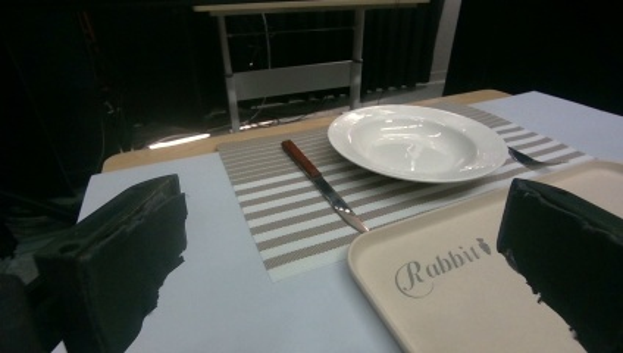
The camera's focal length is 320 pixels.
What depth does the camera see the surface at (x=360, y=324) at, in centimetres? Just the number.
22.2
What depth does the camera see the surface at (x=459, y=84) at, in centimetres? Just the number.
152.6
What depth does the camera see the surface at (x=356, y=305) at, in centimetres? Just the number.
23.5
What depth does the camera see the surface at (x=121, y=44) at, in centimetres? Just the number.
159.7
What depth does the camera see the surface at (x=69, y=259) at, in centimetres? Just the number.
5.4
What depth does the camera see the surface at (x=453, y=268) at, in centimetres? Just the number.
26.0
